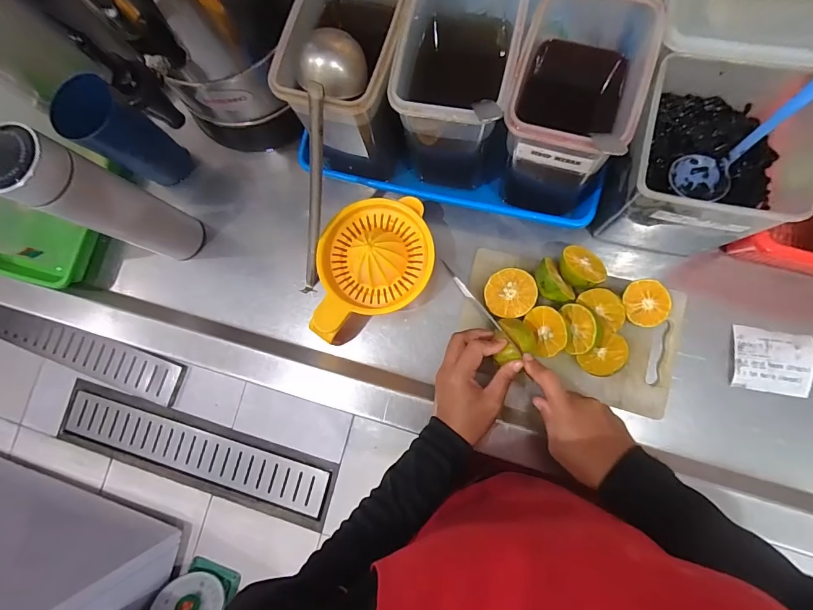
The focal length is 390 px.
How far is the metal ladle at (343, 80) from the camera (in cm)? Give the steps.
Edge pixels: (314, 29), (312, 289)
True size ≈ 27.8 cm
Size in the image = √((314 − 312)² + (289 − 29)²) = 260 px
Depth = focal length × true size / size in the image = 390 × 27.8 / 260 = 41.7 cm
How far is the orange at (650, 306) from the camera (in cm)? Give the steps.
Edge pixels: (622, 303), (672, 303)
True size ≈ 5.6 cm
Size in the image = 672 − 622 = 50 px
Depth = focal length × true size / size in the image = 390 × 5.6 / 50 = 43.7 cm
